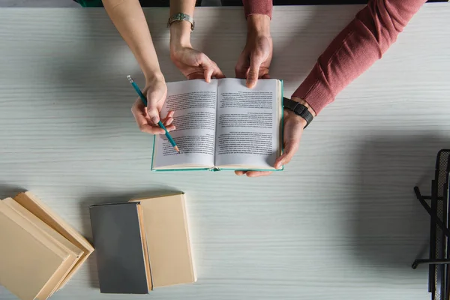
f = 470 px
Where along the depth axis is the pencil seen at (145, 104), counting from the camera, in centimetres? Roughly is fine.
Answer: ~99 cm
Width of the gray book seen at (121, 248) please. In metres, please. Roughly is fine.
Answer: ~0.11 m
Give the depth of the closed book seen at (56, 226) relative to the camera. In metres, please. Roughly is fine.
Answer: ~1.03 m
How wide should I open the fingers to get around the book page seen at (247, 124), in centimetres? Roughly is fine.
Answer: ~13 cm
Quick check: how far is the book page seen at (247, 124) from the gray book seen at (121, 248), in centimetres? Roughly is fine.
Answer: ~38 cm
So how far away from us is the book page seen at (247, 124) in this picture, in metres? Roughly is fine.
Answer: ~0.94 m
